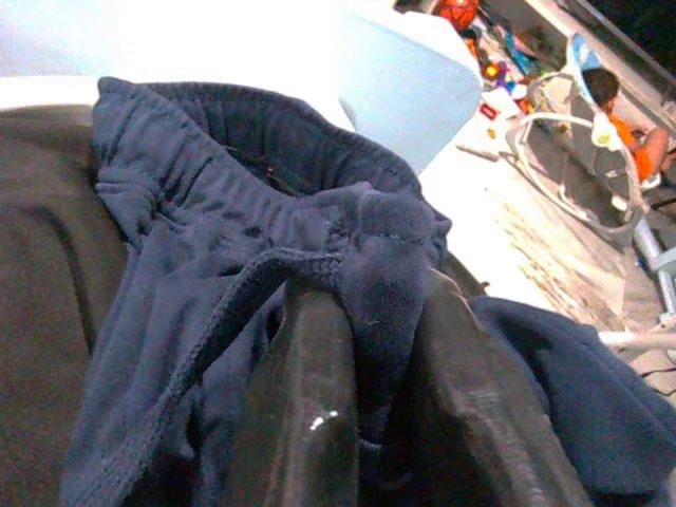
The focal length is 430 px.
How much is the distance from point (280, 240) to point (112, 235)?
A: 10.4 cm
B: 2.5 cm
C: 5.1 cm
C: 5.1 cm
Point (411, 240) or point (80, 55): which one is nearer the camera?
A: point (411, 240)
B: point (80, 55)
A: point (411, 240)
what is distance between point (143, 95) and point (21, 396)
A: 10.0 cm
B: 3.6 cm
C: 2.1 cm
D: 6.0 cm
A: 10.0 cm
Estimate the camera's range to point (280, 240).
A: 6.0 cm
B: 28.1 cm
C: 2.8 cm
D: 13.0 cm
D: 13.0 cm
